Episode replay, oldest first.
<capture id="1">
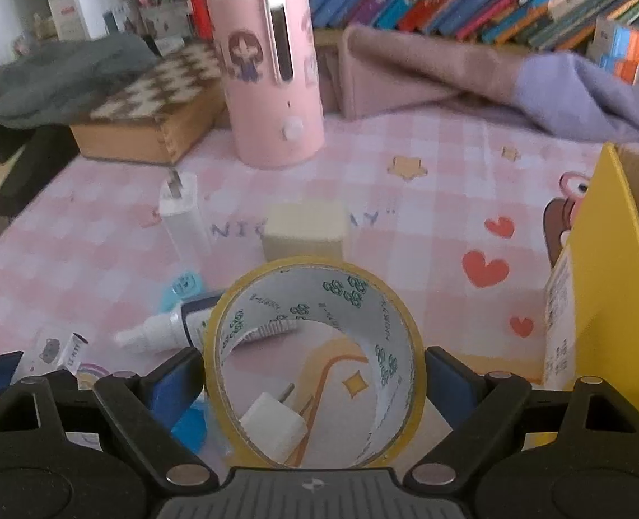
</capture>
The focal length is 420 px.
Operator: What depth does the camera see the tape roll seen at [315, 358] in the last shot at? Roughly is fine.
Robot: 9 inches
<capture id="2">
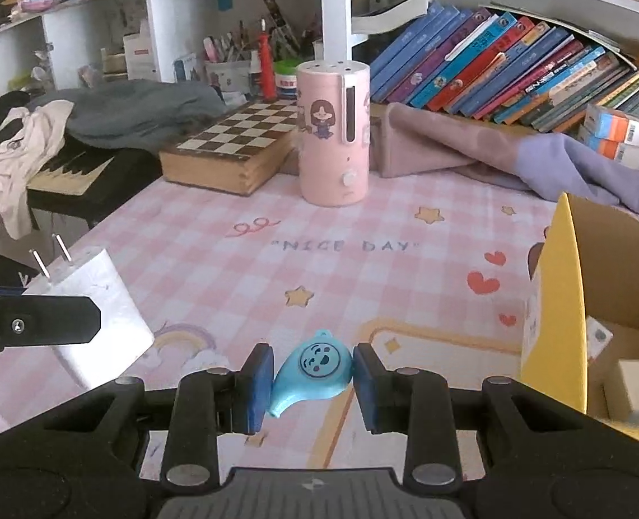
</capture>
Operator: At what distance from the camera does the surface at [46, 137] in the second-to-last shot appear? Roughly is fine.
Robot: 17 inches
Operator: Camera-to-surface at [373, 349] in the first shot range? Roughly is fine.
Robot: 6 inches
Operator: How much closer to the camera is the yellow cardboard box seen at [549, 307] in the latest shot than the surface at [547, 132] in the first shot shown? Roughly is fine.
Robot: 5 inches
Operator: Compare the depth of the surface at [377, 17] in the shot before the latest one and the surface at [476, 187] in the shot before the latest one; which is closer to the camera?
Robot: the surface at [476, 187] in the shot before the latest one
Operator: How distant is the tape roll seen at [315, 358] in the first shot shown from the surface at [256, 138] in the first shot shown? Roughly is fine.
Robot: 8 inches
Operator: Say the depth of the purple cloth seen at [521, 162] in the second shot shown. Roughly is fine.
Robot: 20 inches
